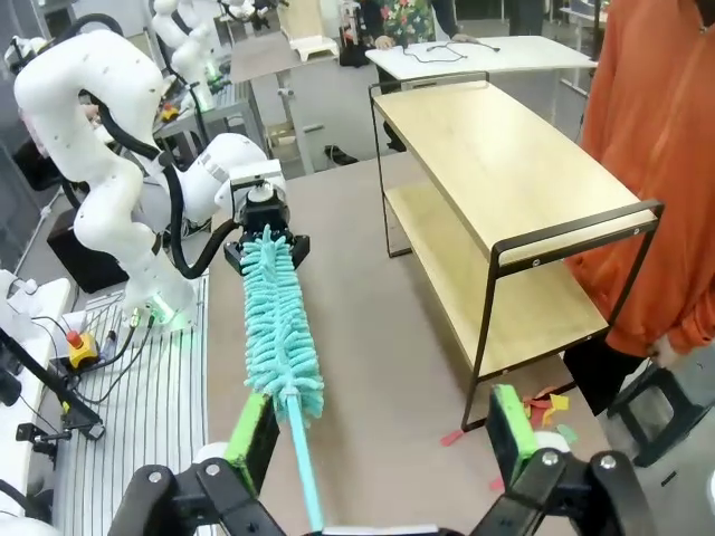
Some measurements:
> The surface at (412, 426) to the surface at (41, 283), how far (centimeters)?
316.9 centimeters
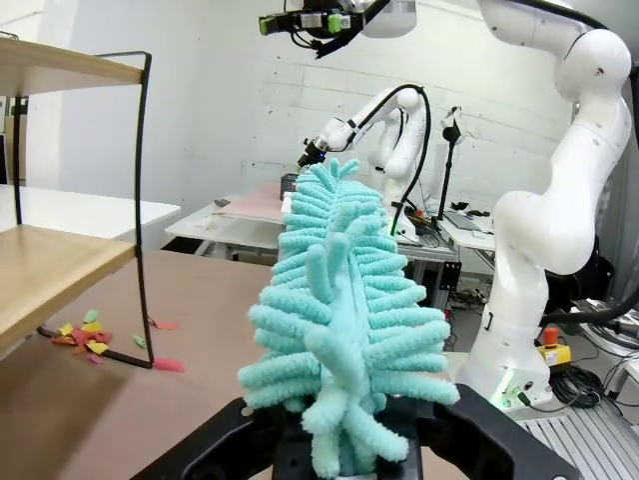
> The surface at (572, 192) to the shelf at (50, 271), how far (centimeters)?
67.4 centimeters
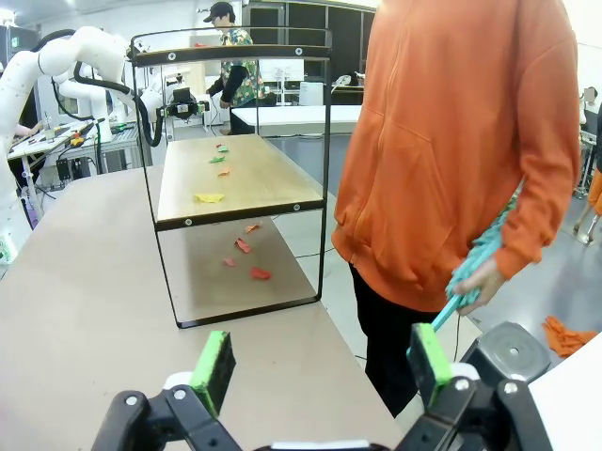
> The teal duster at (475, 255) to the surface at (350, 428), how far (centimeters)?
36.1 centimeters
